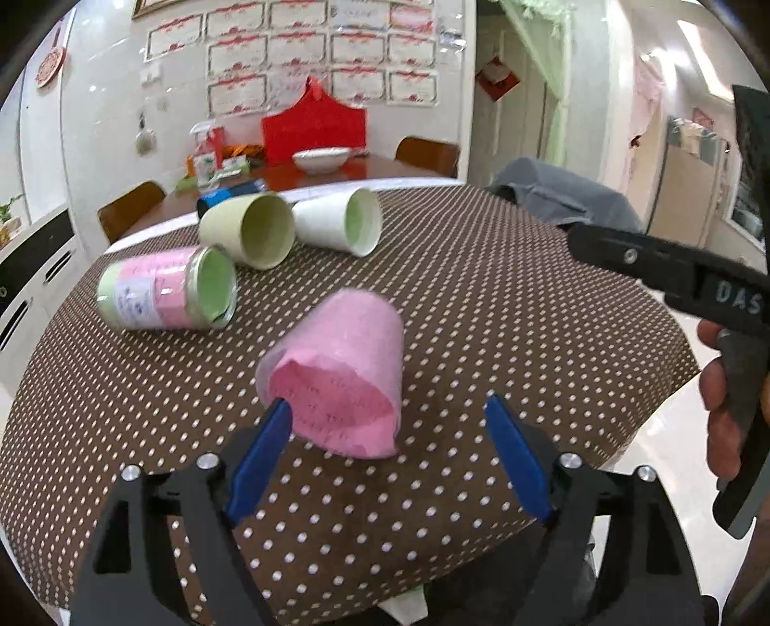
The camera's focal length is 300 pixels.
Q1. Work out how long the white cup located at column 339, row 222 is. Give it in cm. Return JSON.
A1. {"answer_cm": 10.1}

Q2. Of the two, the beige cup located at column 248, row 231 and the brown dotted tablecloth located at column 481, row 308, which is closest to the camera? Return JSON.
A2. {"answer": "brown dotted tablecloth"}

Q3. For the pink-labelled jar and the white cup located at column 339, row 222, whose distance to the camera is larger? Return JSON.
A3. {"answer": "white cup"}

